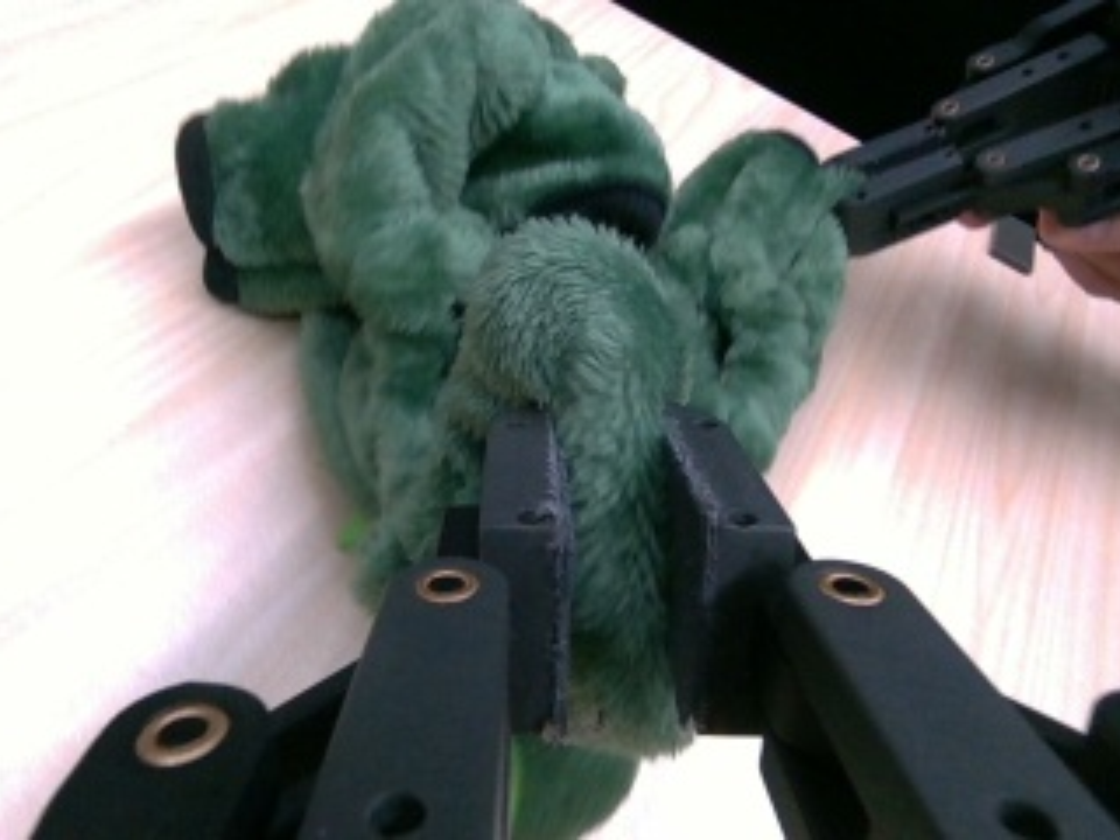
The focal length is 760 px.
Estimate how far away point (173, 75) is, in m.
0.278
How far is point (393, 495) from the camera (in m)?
0.142
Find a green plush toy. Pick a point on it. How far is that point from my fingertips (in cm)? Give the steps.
Where the fingertips would meet: pixel (600, 470), depth ~ 11.4 cm
Green plush toy: pixel (435, 201), depth ~ 16.5 cm
Ahead = object depth - fingertip depth = 16.5 - 11.4 = 5.1 cm
Right of the fingertips ~ -3.1 cm
Down from the fingertips ~ -5.5 cm
Distance = sqrt(ahead**2 + right**2 + down**2) = sqrt(5.1**2 + (-3.1)**2 + (-5.5)**2) = 8.1 cm
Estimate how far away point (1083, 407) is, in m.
0.310
